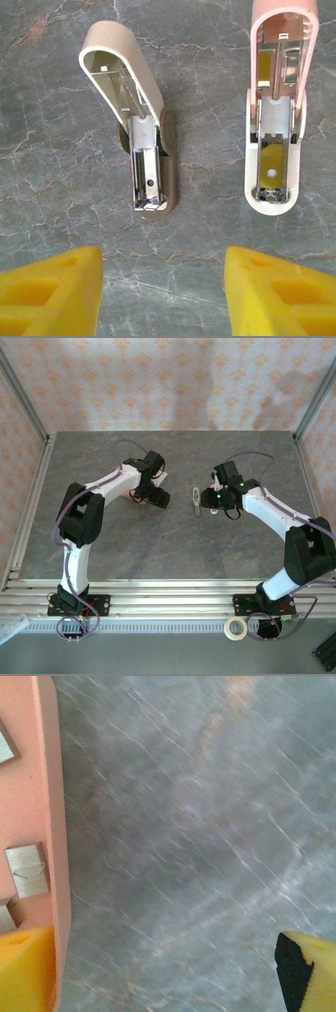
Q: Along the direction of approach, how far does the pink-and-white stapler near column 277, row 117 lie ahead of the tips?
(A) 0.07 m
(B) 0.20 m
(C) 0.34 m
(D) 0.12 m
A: (A)
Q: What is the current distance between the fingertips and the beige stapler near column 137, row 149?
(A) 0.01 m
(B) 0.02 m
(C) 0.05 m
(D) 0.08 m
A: (D)
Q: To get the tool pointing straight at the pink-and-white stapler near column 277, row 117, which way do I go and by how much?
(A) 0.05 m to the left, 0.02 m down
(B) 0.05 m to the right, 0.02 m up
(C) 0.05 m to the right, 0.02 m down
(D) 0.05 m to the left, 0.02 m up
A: (B)
